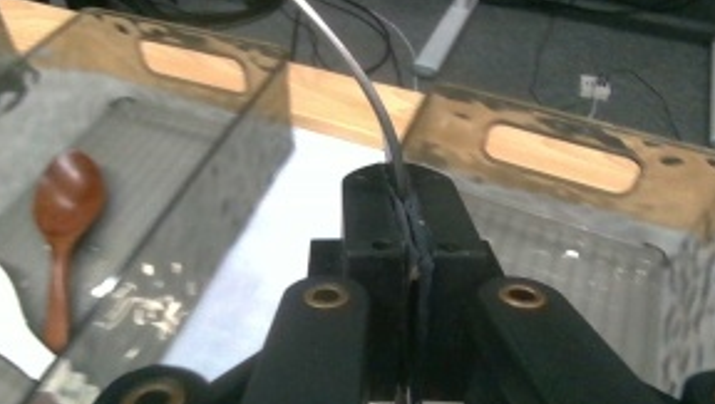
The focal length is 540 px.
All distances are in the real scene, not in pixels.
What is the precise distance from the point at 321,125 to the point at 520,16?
4.784 feet

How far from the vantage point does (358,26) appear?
1641 mm

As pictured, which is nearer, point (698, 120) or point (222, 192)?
point (222, 192)

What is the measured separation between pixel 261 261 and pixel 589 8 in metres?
1.724

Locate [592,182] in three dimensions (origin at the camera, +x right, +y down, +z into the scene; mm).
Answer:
(143, -12, 334)

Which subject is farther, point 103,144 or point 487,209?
point 103,144

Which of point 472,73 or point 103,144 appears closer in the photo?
point 103,144

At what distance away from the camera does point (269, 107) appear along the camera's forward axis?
31.3 cm

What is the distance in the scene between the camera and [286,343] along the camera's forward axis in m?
0.063

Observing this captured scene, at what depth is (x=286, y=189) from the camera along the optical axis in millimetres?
349

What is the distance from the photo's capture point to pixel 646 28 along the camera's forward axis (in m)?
1.633

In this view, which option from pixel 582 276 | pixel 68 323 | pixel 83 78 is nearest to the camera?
pixel 68 323

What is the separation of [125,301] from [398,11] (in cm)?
162.6

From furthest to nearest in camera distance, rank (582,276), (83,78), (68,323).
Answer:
(83,78) > (582,276) > (68,323)

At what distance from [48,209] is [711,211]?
14.09 inches

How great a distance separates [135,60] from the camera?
374mm

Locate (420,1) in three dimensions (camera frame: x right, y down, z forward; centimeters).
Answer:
(20.5, -65.6, 174.0)

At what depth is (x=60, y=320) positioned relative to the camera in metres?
0.273

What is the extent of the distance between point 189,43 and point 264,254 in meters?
0.145

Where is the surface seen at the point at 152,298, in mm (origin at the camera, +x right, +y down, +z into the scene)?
(-93, 44, 244)

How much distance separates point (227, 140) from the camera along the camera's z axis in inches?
10.66

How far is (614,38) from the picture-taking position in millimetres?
1593

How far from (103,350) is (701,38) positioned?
1.858 metres
